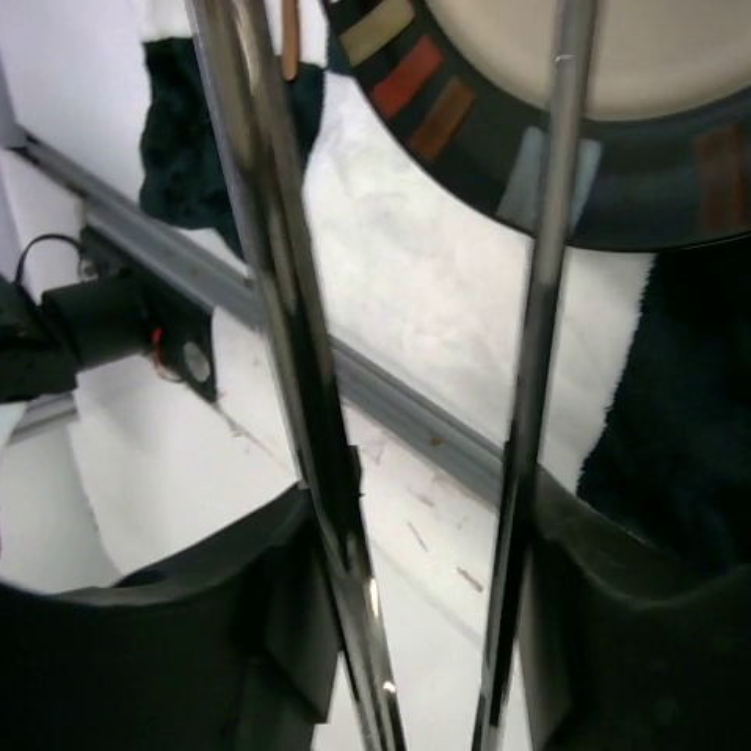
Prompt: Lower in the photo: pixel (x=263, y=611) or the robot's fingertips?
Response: Pixel (x=263, y=611).

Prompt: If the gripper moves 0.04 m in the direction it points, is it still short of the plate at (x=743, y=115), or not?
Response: Yes.

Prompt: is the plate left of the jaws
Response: No.

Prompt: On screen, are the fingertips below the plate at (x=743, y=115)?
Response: Yes.

